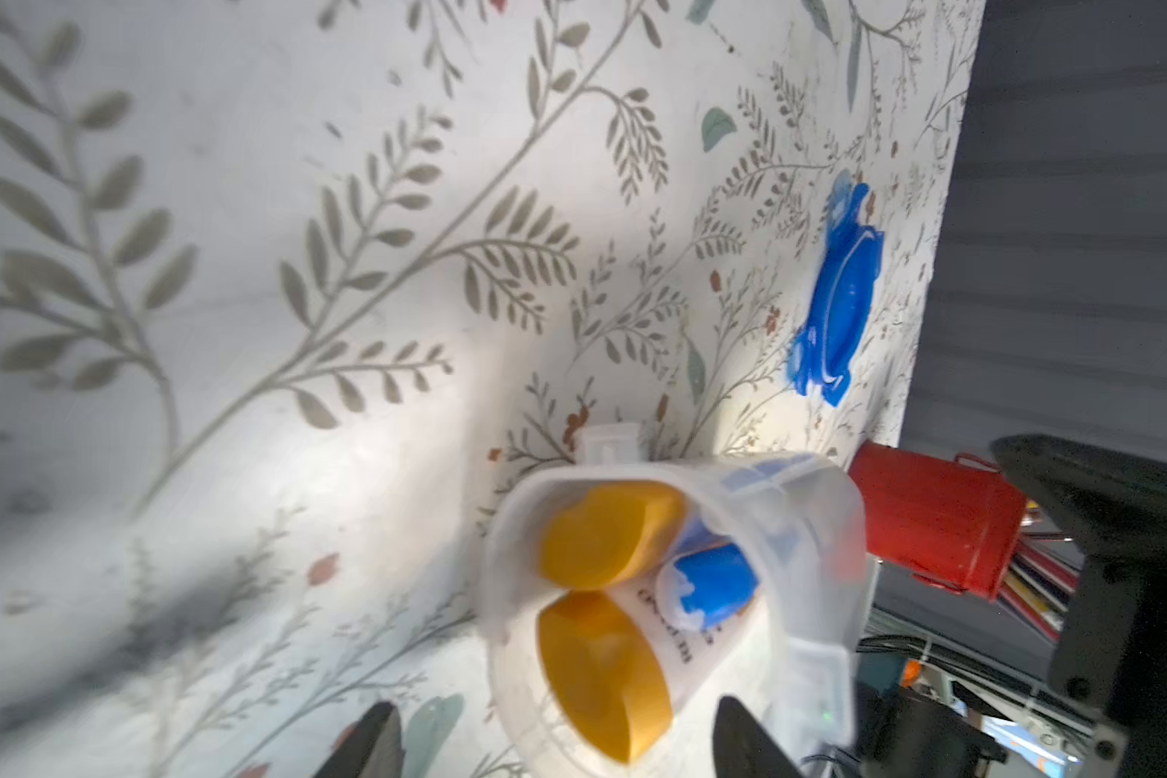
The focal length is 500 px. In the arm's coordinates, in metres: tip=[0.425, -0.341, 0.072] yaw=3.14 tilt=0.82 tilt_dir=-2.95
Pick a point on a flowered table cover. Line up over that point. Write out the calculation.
Flowered table cover: at (267, 262)
Spot straight below the gripper: (416, 611)
Error right in the picture ≈ -0.022 m
Error up in the picture ≈ 0.078 m
Picture right, in the arm's axes = (cos(yaw), sin(yaw)) = (cos(3.14), sin(3.14)) = (-1.000, 0.002)
Picture up, in the arm's axes = (-sin(yaw), cos(yaw)) = (-0.002, -1.000)
Move = error right × picture right + error up × picture up = -0.022 × (-1.000, 0.002) + 0.078 × (-0.002, -1.000) = (0.022, -0.078) m
New position = tip + move = (0.425, -0.341) + (0.022, -0.078) = (0.447, -0.419) m
Distance to move = √(0.022² + (-0.078)²) = 0.081 m
Lined up before the move (within 0.02 m)? 0.081 ≥ 0.02, so no
